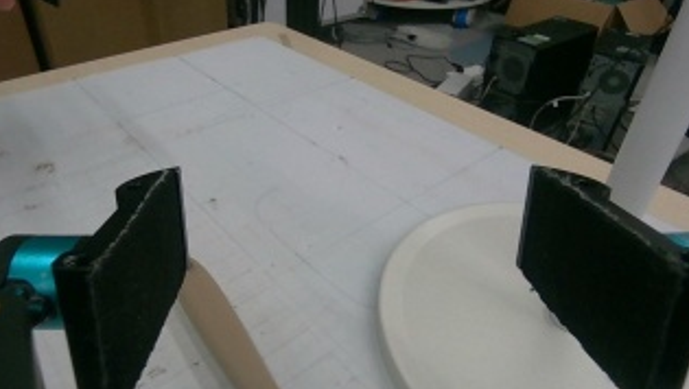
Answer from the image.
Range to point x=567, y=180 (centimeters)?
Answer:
Maybe 9 centimeters.
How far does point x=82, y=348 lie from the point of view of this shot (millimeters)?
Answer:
About 63 millimeters.
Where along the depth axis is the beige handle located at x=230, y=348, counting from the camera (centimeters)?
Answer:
I'd say 24 centimeters.
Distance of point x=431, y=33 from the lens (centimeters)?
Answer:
Approximately 283 centimeters.
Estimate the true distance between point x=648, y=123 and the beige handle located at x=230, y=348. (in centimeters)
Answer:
They're about 21 centimeters apart.
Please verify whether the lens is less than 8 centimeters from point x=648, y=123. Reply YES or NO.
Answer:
NO
